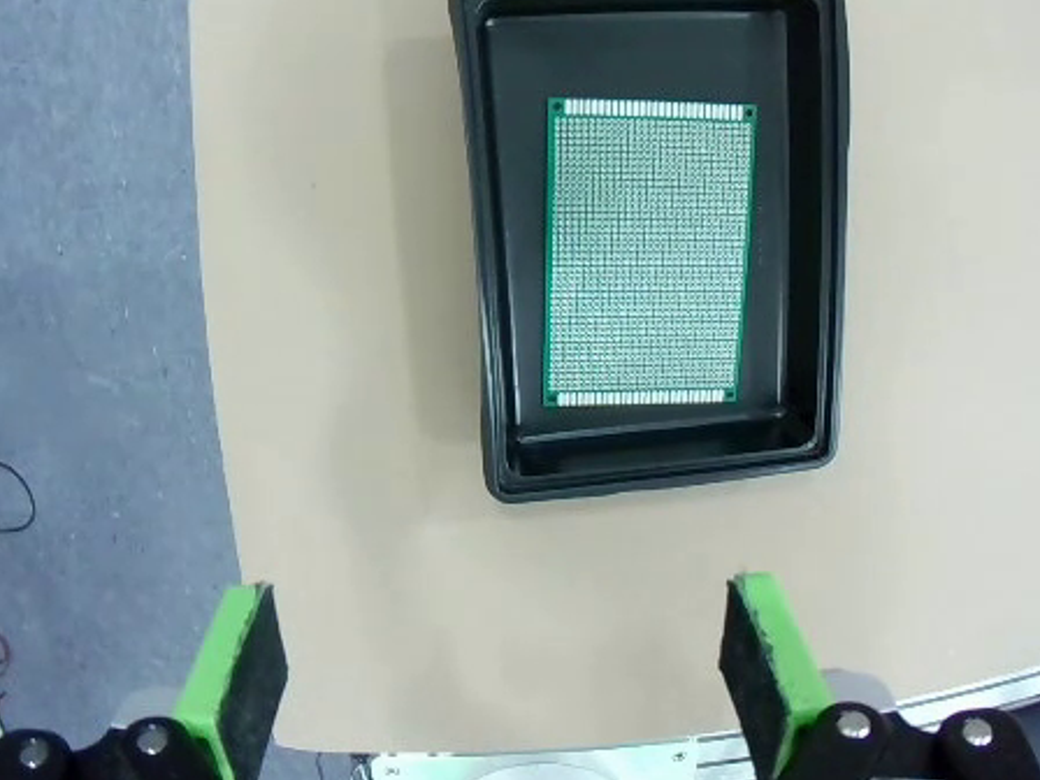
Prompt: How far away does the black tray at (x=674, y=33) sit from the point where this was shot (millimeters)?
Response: Around 290 mm

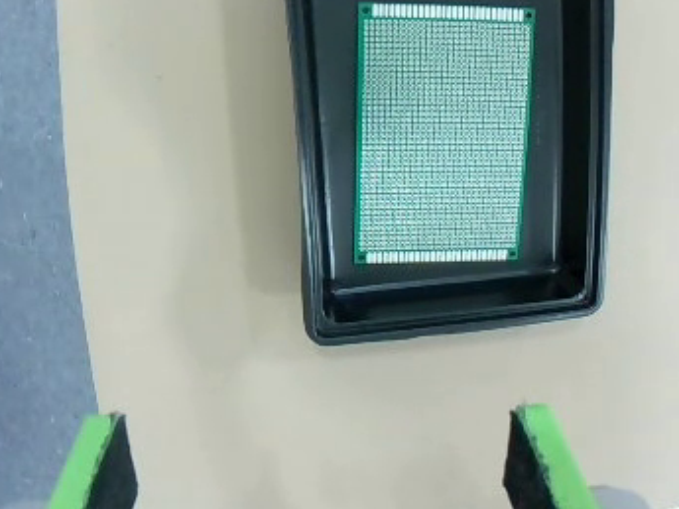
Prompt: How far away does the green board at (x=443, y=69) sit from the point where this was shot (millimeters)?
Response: Around 306 mm

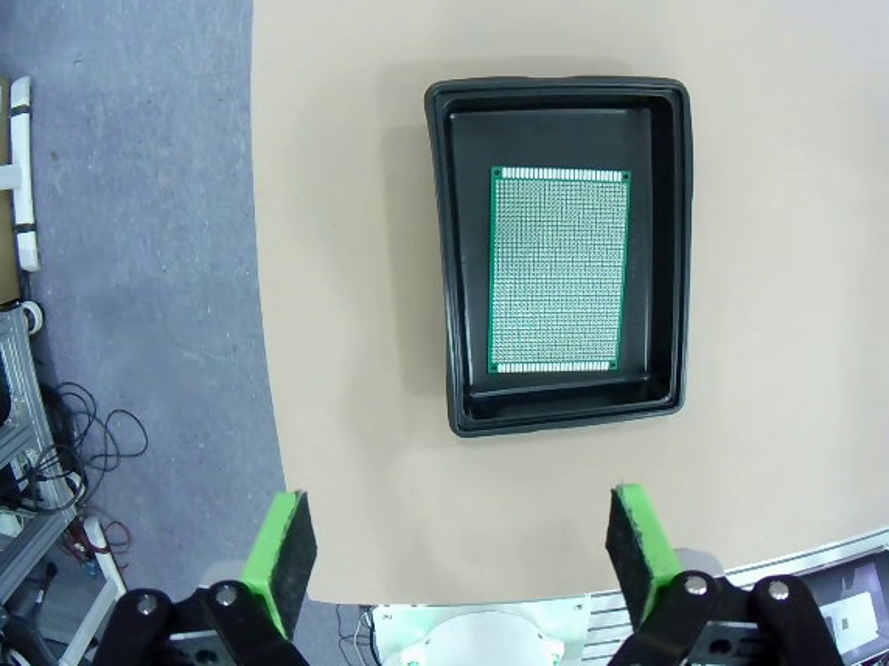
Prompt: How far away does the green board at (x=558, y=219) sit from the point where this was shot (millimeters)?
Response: Around 306 mm

